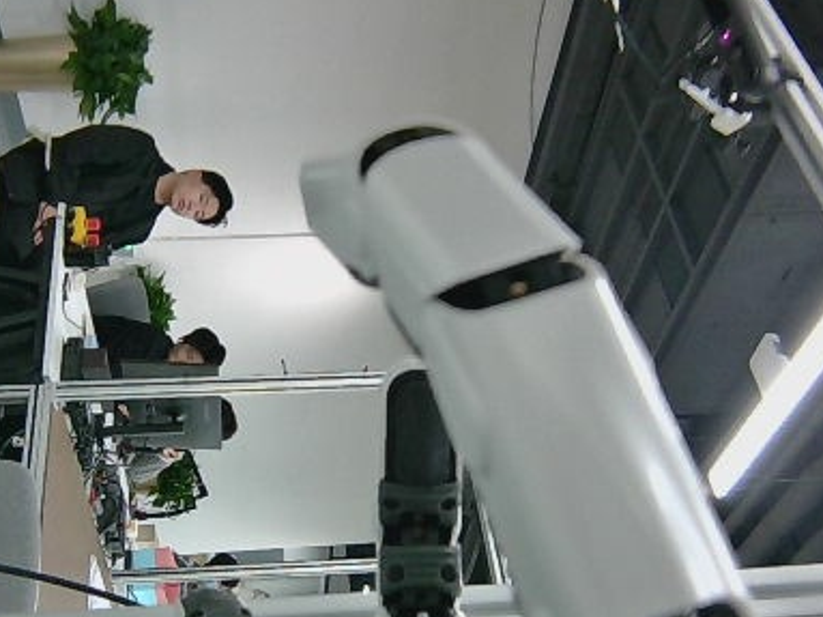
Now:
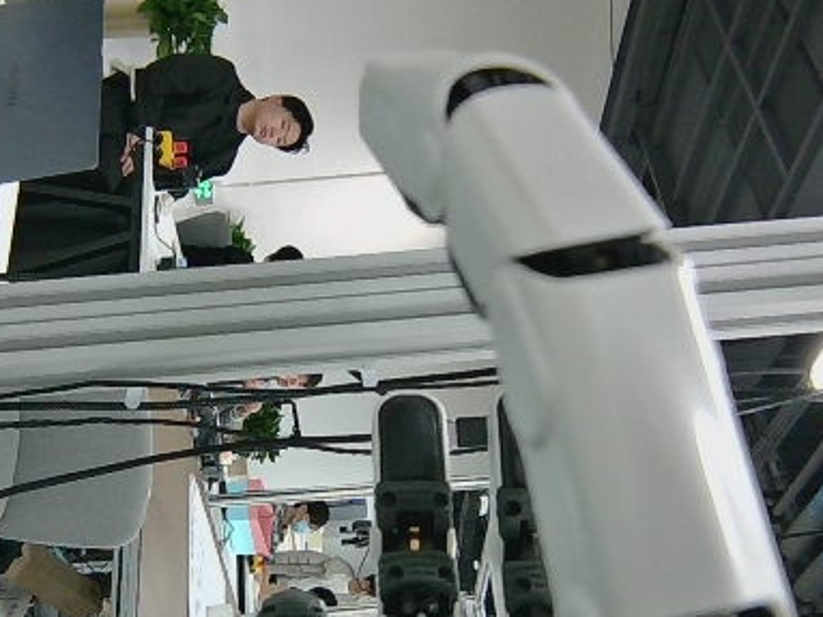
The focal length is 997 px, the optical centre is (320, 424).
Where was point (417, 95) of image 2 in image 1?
moved
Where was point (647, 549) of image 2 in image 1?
moved
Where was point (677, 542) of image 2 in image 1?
moved
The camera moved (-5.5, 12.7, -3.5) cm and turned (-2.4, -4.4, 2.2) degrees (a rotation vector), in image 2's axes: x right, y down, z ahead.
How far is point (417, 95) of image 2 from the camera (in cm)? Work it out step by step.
Match in image 1: it moved, so can't triangulate
Depth: about 12.9 cm
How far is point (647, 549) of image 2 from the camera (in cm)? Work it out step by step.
Match in image 1: it moved, so can't triangulate
Depth: about 9.0 cm
